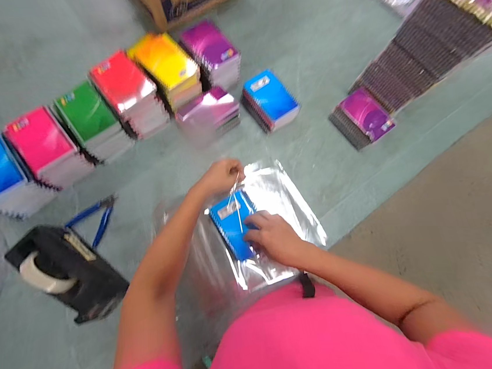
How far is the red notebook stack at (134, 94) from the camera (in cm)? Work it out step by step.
Edge pixels: (106, 59), (156, 131)
Physical span ≈ 21.4 cm
Span in the image = √((156 - 106)² + (131 - 59)²) = 88 px
Focal length ≈ 210 px
Depth = focal length × physical span / span in the image = 210 × 21.4 / 88 = 51.1 cm
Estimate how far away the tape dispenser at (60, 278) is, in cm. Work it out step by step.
Edge pixels: (26, 232), (111, 312)
Physical span ≈ 22.8 cm
Span in the image = √((111 - 26)² + (312 - 232)²) = 117 px
Depth = focal length × physical span / span in the image = 210 × 22.8 / 117 = 40.9 cm
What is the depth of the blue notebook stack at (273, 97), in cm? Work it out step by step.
Edge pixels: (249, 79), (286, 124)
Physical span ≈ 15.2 cm
Span in the image = √((286 - 249)² + (124 - 79)²) = 58 px
Depth = focal length × physical span / span in the image = 210 × 15.2 / 58 = 55.0 cm
